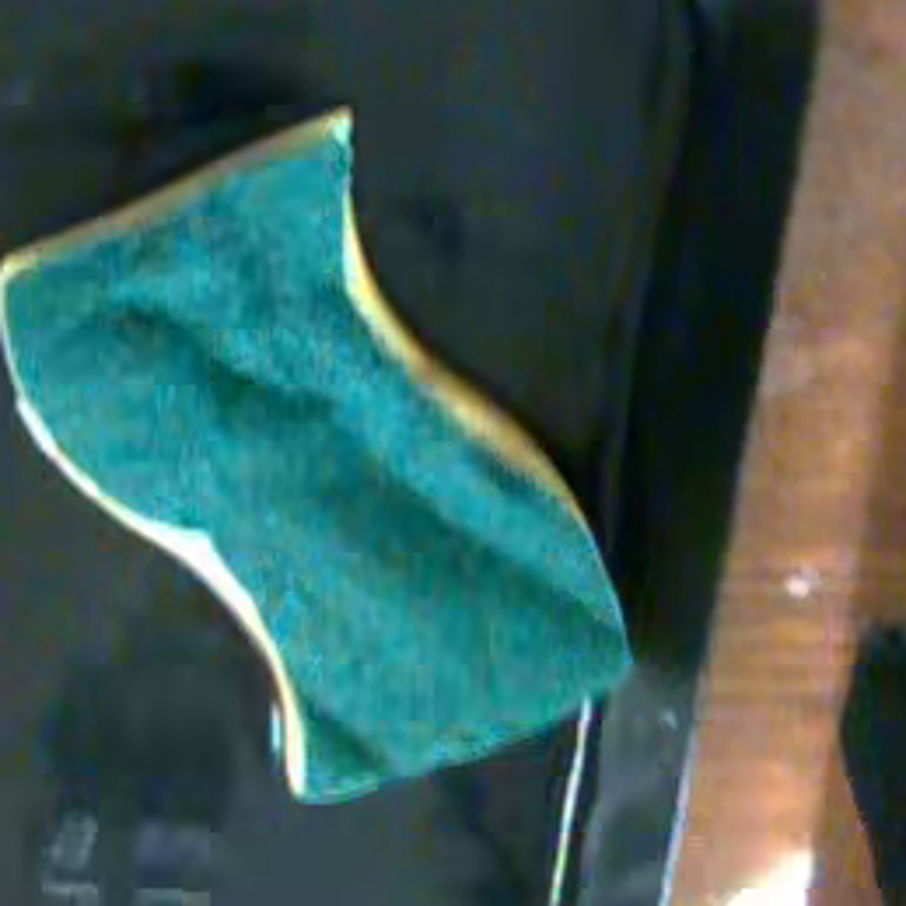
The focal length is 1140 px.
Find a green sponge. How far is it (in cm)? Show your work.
Position in the image: (323, 498)
Endpoints: (145, 199), (472, 758)
Span in pixels = sqrt((472 - 145)^2 + (758 - 199)^2) = 648 px
True span ≈ 11.6 cm
Distance = focal length * true span / span in pixels = 1140 * 11.6 / 648 = 20.4 cm
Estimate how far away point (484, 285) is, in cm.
22.3
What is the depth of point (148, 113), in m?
0.213
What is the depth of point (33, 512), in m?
0.224
